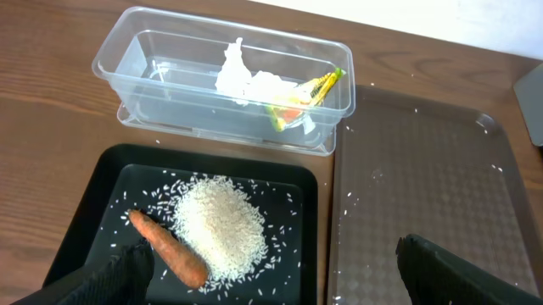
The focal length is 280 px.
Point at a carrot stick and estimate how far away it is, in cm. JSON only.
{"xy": [181, 261], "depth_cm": 30.0}
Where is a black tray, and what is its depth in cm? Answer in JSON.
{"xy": [132, 165], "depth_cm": 37.2}
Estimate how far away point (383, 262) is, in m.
0.353
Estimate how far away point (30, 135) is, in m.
0.379
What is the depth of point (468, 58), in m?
0.582
